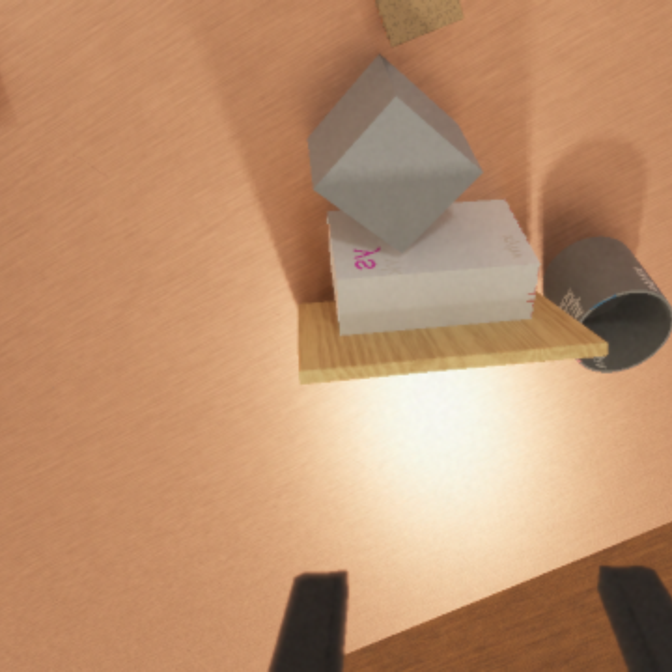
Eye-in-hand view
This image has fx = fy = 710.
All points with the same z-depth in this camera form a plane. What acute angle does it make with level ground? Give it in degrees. Approximately 39 degrees.
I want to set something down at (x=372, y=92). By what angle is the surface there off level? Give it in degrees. Approximately 90 degrees.
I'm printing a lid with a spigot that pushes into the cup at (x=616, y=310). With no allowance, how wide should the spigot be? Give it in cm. Approximately 5.4 centimeters.
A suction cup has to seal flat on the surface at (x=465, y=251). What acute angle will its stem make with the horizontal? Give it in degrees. Approximately 0 degrees.
